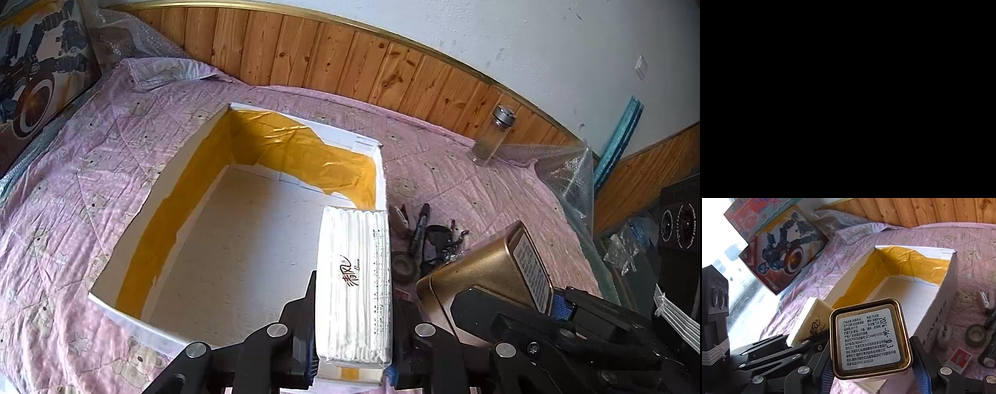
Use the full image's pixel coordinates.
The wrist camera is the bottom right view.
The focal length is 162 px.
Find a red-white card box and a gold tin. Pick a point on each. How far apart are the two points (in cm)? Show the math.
Red-white card box: pixel (959, 357), depth ≈ 24.9 cm
Gold tin: pixel (871, 336), depth ≈ 9.1 cm
Difference in the image plane ≈ 17.9 cm
Depth difference = 24.9 − 9.1 = 15.8 cm
Distance = √(difference in the image plane² + depth difference²) = √(17.9² + 15.8²) = 23.9 cm
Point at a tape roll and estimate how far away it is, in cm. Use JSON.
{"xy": [976, 332], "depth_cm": 27.4}
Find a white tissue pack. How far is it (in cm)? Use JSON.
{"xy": [808, 320], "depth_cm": 12.8}
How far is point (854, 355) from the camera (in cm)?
8.8
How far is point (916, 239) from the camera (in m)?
0.612
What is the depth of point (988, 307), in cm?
28.3
